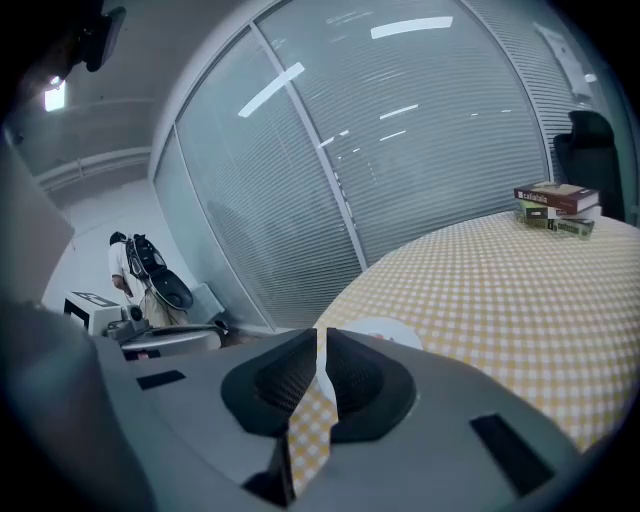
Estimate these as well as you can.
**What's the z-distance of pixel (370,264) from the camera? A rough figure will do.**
Roughly 77 cm from the viewpoint.

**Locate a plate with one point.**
(386,331)

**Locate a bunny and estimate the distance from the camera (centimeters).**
I can't see the bunny here.

